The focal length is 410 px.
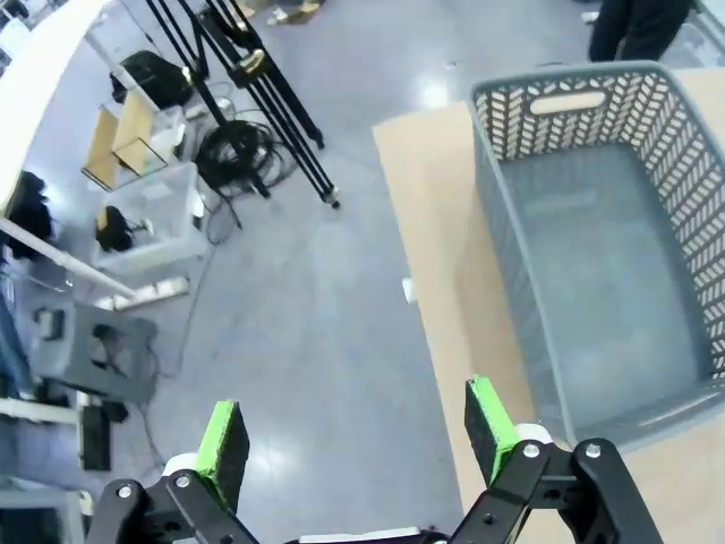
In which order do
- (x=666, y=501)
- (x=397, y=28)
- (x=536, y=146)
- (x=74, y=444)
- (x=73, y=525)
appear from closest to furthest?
(x=666, y=501)
(x=536, y=146)
(x=73, y=525)
(x=74, y=444)
(x=397, y=28)

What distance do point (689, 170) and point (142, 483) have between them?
1.77 metres

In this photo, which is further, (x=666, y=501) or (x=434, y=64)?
(x=434, y=64)

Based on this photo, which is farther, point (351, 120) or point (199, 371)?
point (351, 120)

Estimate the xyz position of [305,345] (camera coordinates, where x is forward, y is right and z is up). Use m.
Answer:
(1.329, -0.193, -0.230)

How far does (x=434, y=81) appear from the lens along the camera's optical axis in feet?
5.24

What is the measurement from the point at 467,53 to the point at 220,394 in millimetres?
1737

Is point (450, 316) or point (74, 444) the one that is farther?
point (74, 444)

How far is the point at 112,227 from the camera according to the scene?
58.13 inches

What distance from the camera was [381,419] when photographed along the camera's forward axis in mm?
1194

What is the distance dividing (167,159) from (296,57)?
819 millimetres

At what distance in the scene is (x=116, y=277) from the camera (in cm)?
161.6

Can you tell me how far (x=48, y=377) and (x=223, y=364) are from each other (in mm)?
646

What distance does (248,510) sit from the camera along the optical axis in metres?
1.17

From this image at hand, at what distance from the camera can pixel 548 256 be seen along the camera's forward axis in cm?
37.1

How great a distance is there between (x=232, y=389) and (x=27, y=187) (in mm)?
1553

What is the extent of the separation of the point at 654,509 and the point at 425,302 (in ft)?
1.03

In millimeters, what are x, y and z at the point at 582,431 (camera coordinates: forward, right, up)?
(305, 191, -136)

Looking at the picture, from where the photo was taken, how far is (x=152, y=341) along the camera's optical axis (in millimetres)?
1464

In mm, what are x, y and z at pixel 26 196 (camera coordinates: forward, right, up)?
(1566, -1731, 404)

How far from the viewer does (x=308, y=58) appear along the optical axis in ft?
5.97

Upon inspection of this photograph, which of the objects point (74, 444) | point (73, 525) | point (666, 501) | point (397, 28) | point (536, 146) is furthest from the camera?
point (397, 28)

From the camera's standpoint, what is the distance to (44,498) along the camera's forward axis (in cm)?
100.7
